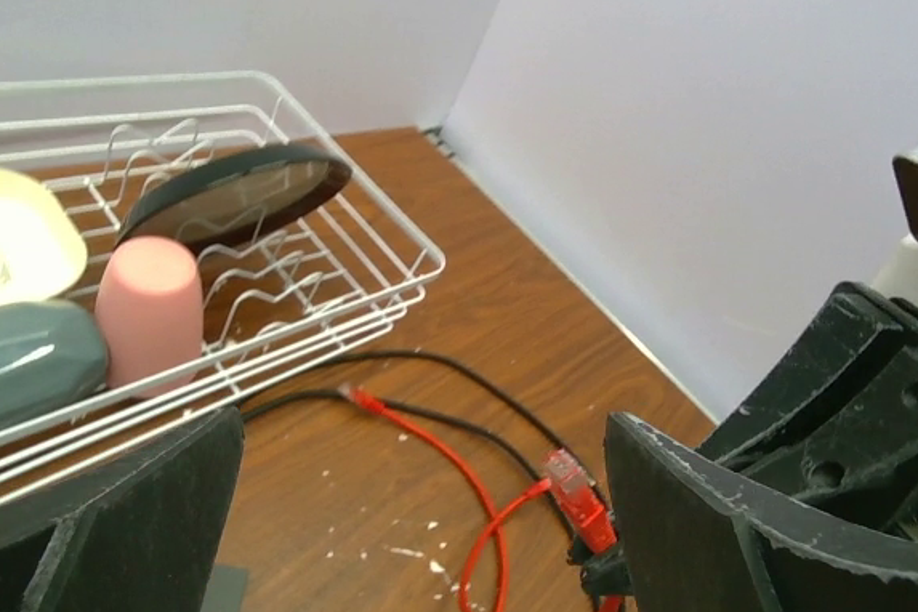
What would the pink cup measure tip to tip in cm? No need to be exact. Measured end to end, the pink cup is approximately 10 cm.
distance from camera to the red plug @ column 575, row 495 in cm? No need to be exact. The distance between the lens and the red plug @ column 575, row 495 is 19 cm.
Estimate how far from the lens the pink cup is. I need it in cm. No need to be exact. The image puts the pink cup at a depth of 40 cm.
